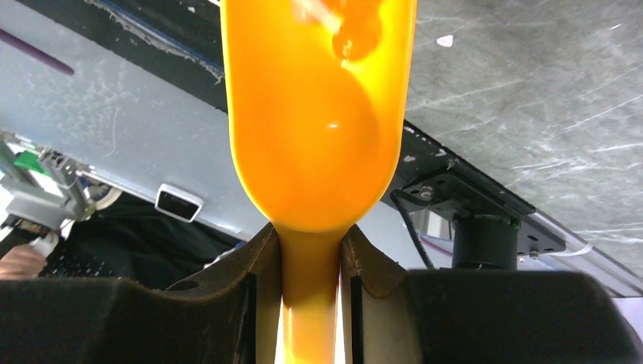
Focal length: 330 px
- Check whether the distance from the camera to the point at (196, 98) exceeds 59 cm. (Y/N)
- N
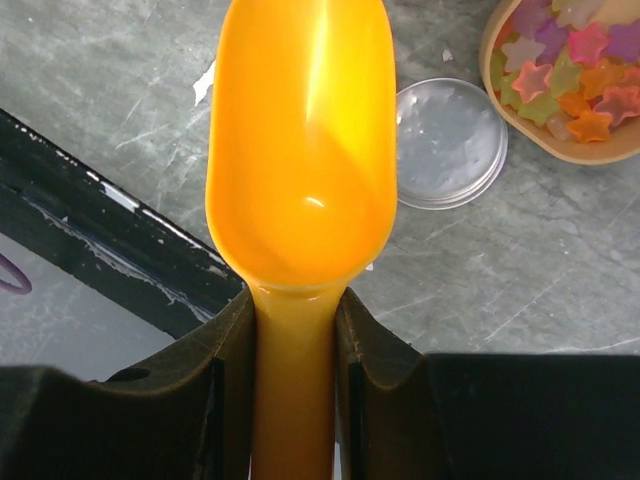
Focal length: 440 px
- Check whether the distance from the camera to the point at (216, 153) exceeds 30 cm. (Y/N)
- N
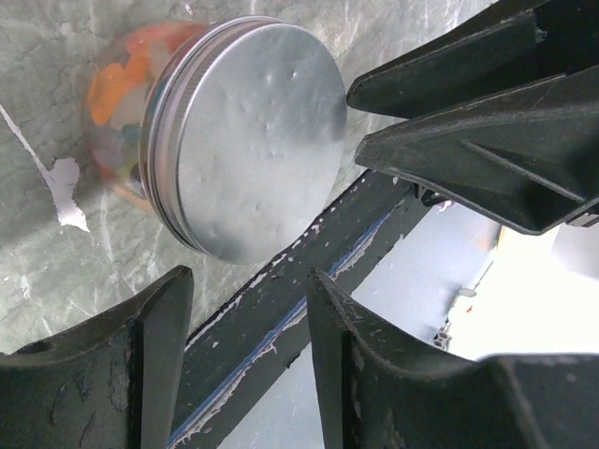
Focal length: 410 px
- Check whether the distance from the camera to the point at (430, 34) exceeds 80 cm. (Y/N)
- N
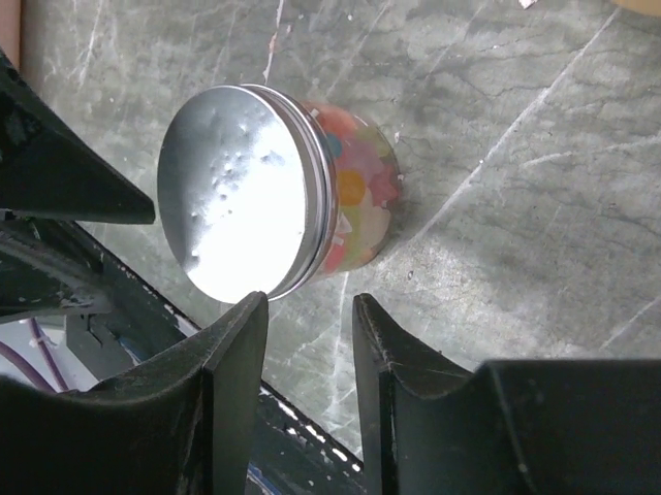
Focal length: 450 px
- Check whether the distance from the camera to the point at (156, 139) exceeds 40 cm. (Y/N)
- N
